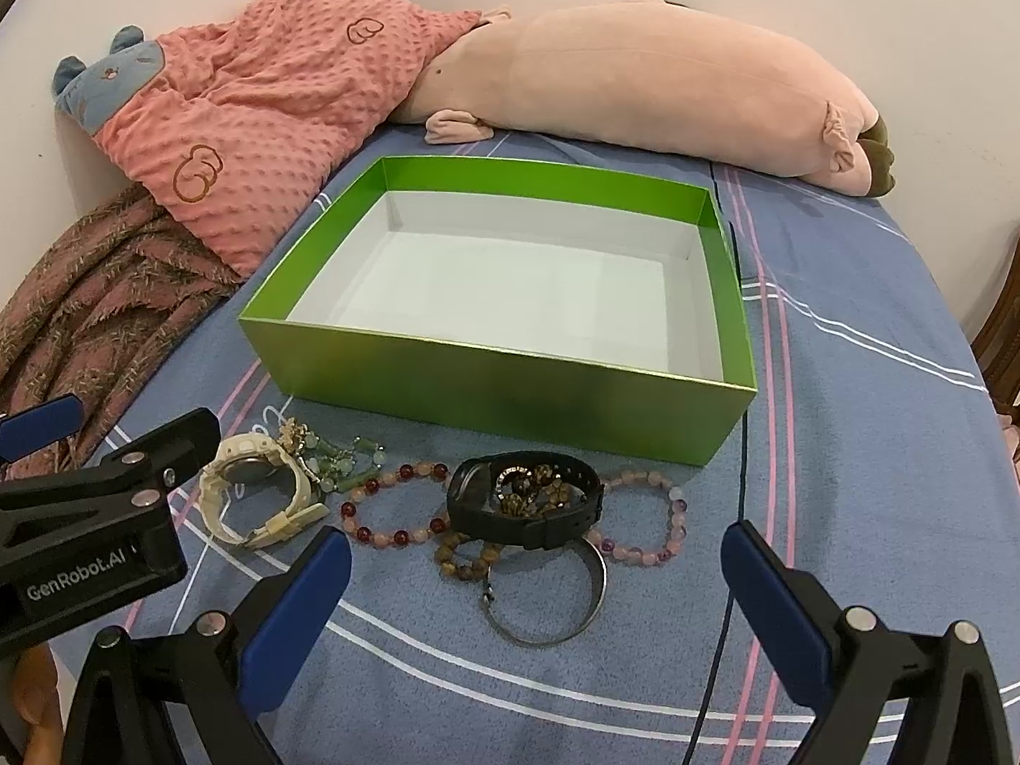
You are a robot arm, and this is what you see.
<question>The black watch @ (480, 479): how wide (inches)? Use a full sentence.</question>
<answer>To grasp the black watch @ (480, 479), the gripper must open about 2.8 in.</answer>
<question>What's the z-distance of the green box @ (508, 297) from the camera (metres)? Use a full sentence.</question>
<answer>Looking through the camera, the green box @ (508, 297) is about 0.321 m away.</answer>
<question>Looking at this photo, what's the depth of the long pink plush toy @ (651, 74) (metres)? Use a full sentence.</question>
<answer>Looking through the camera, the long pink plush toy @ (651, 74) is about 0.403 m away.</answer>
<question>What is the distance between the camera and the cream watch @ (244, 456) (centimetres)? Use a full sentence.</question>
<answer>Looking through the camera, the cream watch @ (244, 456) is about 19.9 cm away.</answer>
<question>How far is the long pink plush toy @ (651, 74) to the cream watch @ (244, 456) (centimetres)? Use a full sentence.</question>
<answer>Going straight from the long pink plush toy @ (651, 74) to the cream watch @ (244, 456) covers 54.7 cm.</answer>
